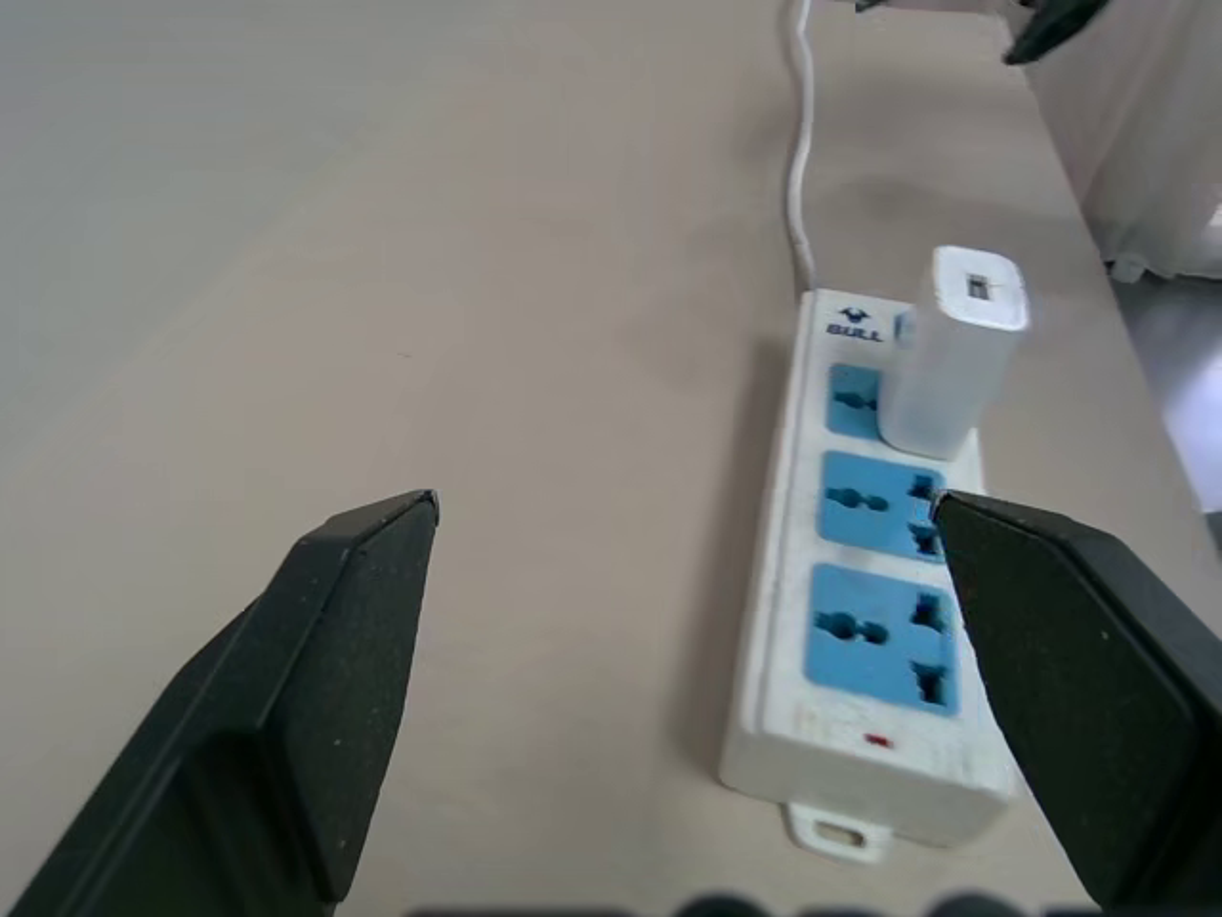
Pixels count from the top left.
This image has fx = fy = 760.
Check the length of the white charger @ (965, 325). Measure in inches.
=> It measures roughly 2.3 inches.
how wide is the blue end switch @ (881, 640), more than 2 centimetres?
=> yes
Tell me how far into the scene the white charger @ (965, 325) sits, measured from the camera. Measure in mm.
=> I'd estimate 184 millimetres.
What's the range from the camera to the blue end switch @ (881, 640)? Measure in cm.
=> About 17.5 centimetres from the camera.
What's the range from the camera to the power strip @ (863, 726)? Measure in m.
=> Approximately 0.160 metres.
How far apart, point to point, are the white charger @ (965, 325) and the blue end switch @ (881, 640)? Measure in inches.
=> I'd say 3.1 inches.
